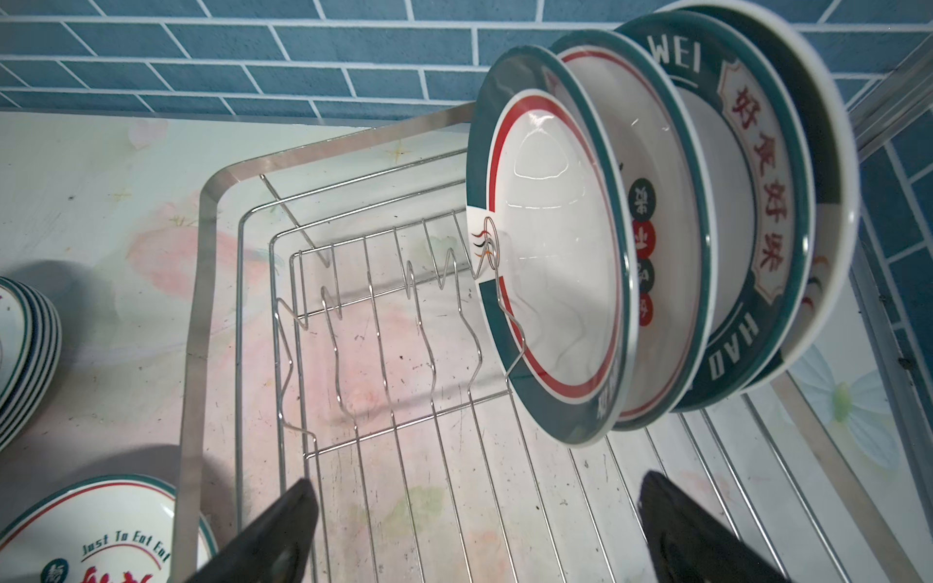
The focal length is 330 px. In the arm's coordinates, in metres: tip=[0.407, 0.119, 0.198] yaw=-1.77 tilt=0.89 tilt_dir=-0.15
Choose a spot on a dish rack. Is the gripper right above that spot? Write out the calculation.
Dish rack: at (452, 494)
Going straight down, the gripper lands at: (484, 474)
Error right in the image ≈ -0.026 m
Error up in the image ≈ -0.013 m
Image right, in the arm's axes = (cos(yaw), sin(yaw)) = (cos(-1.77), sin(-1.77)) = (-0.198, -0.980)
Image up, in the arm's axes = (-sin(yaw), cos(yaw)) = (0.980, -0.198)
Move = error right * image right + error up * image up = -0.026 * (-0.198, -0.980) + (-0.013) * (0.980, -0.198) = (-0.008, 0.028) m
Target = tip + move = (0.407, 0.119) + (-0.008, 0.028) = (0.399, 0.147) m
Distance to move = sqrt((-0.008)^2 + 0.028^2) = 0.029 m
Lined up (within 0.02 m)? 0.029 >= 0.02, so no
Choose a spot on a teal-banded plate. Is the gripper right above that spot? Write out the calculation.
Teal-banded plate: at (734, 92)
Going straight down, the gripper lands at: (484, 474)
Error right in the image ≈ 0.105 m
Error up in the image ≈ 0.131 m
Image right, in the arm's axes = (cos(yaw), sin(yaw)) = (cos(-1.77), sin(-1.77)) = (-0.198, -0.980)
Image up, in the arm's axes = (-sin(yaw), cos(yaw)) = (0.980, -0.198)
Move = error right * image right + error up * image up = 0.105 * (-0.198, -0.980) + 0.131 * (0.980, -0.198) = (0.108, -0.129) m
Target = tip + move = (0.407, 0.119) + (0.108, -0.129) = (0.515, -0.010) m
Distance to move = sqrt(0.108^2 + (-0.129)^2) = 0.168 m
Lined up (within 0.02 m)? 0.168 >= 0.02, so no
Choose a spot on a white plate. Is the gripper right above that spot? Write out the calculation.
White plate: at (98, 529)
Going straight down, the gripper lands at: (484, 474)
Error right in the image ≈ -0.308 m
Error up in the image ≈ -0.035 m
Image right, in the arm's axes = (cos(yaw), sin(yaw)) = (cos(-1.77), sin(-1.77)) = (-0.198, -0.980)
Image up, in the arm's axes = (-sin(yaw), cos(yaw)) = (0.980, -0.198)
Move = error right * image right + error up * image up = -0.308 * (-0.198, -0.980) + (-0.035) * (0.980, -0.198) = (0.027, 0.309) m
Target = tip + move = (0.407, 0.119) + (0.027, 0.309) = (0.434, 0.428) m
Distance to move = sqrt(0.027^2 + 0.309^2) = 0.310 m
Lined up (within 0.02 m)? 0.310 >= 0.02, so no
